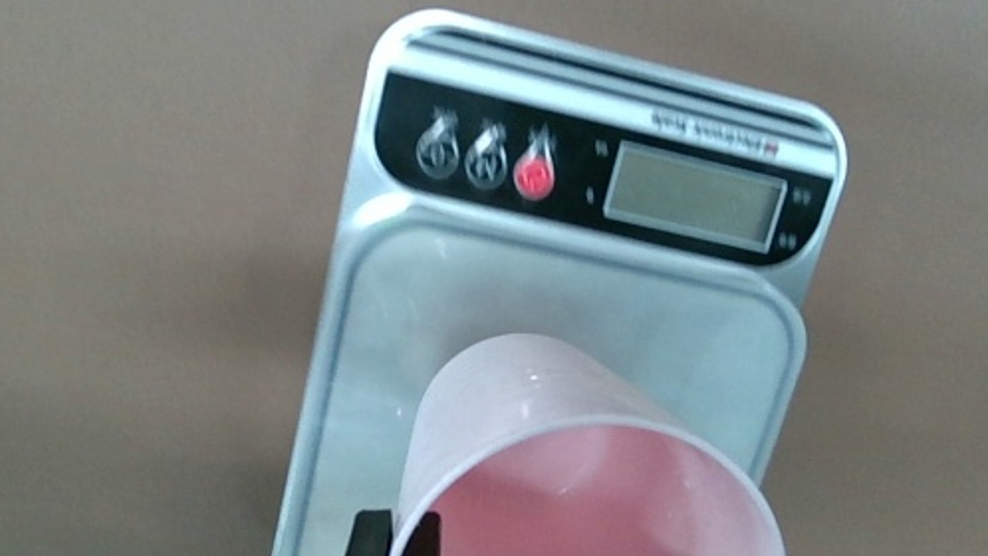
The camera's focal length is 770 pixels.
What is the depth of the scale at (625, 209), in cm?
22.7
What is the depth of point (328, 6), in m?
0.227
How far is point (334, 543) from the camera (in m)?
0.234
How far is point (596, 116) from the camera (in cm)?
22.0
